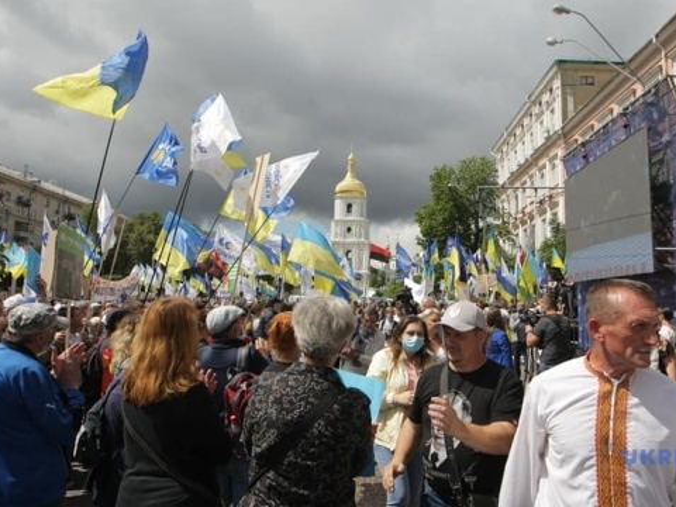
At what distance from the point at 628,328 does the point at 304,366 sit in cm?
130

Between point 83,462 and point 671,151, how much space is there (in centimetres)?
1132

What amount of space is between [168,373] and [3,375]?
34.0 inches

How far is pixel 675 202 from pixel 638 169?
93cm

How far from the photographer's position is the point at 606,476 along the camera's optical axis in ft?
6.46

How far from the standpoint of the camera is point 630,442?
76.7 inches

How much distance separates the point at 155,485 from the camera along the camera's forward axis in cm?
258

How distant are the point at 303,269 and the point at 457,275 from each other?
627cm

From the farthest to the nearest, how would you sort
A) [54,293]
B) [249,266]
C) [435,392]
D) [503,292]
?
[249,266] > [503,292] > [54,293] > [435,392]

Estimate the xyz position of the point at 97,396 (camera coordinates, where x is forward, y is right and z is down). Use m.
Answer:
(5.39, -2.24, 1.34)

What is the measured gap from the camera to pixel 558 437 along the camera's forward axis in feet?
6.84

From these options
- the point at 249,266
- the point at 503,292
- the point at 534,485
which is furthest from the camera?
the point at 249,266

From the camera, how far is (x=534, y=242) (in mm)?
47584

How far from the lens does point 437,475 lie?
2977 mm

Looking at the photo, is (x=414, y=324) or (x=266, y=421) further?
(x=414, y=324)

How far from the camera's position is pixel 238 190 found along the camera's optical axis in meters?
11.5

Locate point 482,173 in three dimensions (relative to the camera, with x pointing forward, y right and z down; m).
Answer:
(54.33, 14.08, -7.75)

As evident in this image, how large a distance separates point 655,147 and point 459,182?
43.3 meters

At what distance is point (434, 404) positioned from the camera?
2468mm

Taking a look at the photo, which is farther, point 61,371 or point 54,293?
point 54,293

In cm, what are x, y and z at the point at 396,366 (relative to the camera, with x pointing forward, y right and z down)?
(442, 46, 89)

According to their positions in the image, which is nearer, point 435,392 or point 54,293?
point 435,392

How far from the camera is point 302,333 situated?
252 cm
